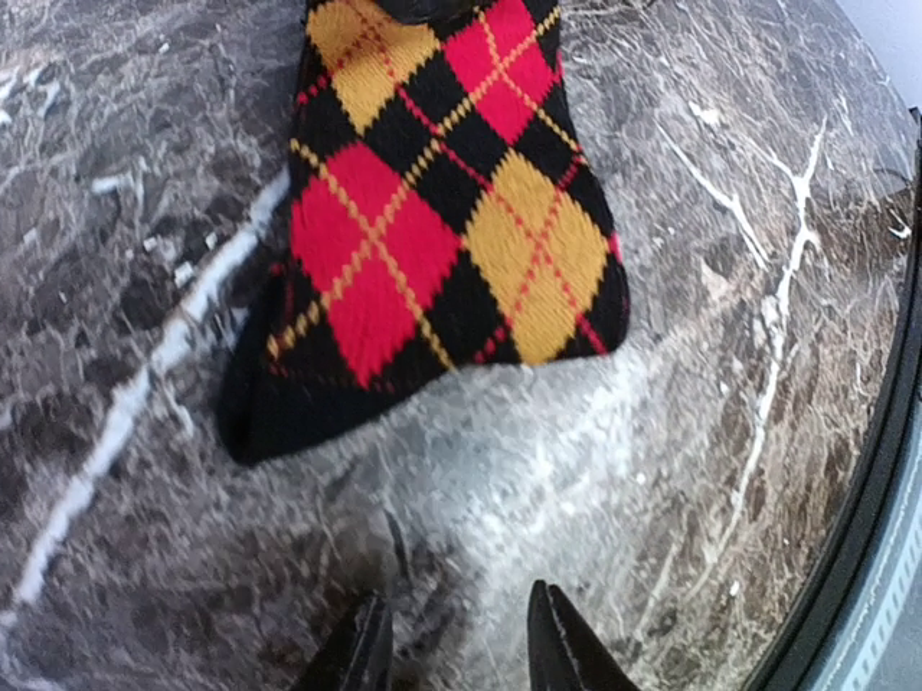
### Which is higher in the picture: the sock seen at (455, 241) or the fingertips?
The sock seen at (455, 241) is higher in the picture.

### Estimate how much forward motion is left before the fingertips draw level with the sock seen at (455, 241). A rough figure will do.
Looks like 0.06 m.

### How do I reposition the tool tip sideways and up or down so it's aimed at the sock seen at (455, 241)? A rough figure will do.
Move the gripper 0.00 m to the left and 0.06 m up.

